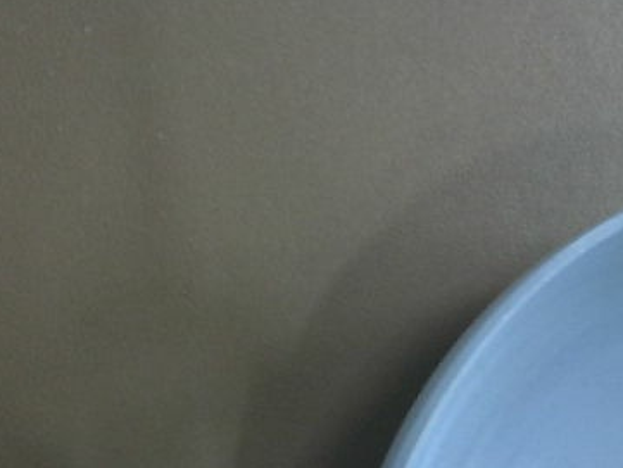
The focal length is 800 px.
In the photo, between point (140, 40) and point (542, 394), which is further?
point (542, 394)

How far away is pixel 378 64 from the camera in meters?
0.172

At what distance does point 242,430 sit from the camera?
0.163 metres

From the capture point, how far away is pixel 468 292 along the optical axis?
0.180 m

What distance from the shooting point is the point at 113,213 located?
0.505ft

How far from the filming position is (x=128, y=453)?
155 millimetres

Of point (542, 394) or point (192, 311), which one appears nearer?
point (192, 311)

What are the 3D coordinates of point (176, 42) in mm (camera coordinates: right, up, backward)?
(-26, 37, -157)

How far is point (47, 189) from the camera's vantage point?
0.491 ft

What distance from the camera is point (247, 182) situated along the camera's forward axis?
0.534 feet

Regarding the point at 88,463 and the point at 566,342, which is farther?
the point at 566,342

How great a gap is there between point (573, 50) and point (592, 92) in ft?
0.036

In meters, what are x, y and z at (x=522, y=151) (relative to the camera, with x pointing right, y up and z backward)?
(0.048, 0.019, -0.184)

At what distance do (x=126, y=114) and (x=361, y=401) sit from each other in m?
0.077

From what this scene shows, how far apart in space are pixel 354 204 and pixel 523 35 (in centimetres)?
5.7

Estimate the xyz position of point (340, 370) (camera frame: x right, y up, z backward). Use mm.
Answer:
(6, -29, -170)

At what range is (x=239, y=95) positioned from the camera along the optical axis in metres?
0.162

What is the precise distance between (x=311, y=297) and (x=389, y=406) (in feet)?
0.099

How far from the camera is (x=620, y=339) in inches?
7.40

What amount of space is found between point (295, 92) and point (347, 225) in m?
0.030

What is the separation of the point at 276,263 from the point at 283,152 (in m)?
0.023
